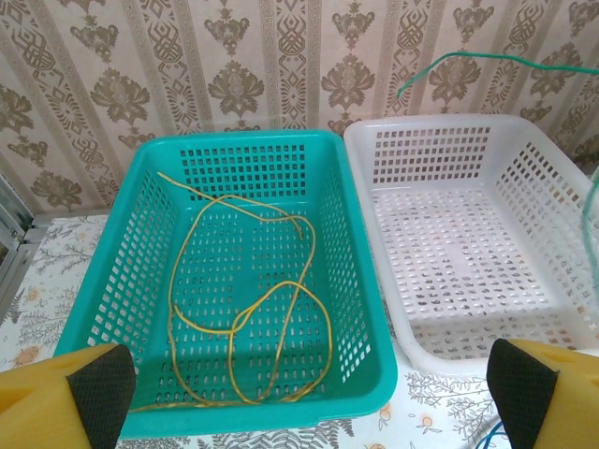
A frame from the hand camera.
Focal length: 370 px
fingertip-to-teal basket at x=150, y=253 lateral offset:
181mm to the left.
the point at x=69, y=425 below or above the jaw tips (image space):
Below.
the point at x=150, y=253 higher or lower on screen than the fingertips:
Higher.
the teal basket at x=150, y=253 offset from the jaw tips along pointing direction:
298mm.
